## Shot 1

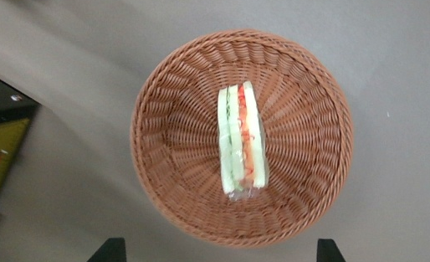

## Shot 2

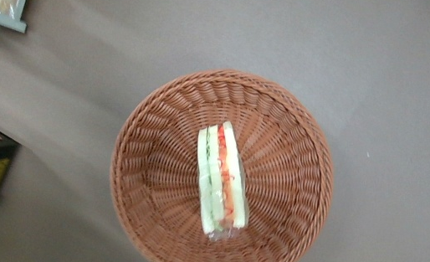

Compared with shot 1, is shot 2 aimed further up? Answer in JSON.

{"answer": "yes"}

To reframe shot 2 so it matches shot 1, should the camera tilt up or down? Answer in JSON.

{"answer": "down"}

